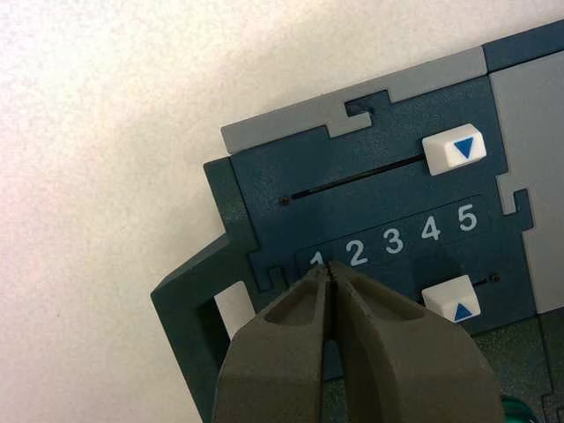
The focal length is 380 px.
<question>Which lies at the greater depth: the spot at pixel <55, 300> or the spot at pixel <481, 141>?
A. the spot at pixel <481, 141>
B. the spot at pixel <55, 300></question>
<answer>B</answer>
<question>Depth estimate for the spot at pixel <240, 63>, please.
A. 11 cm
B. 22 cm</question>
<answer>B</answer>
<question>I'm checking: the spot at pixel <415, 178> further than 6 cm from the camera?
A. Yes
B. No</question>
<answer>A</answer>
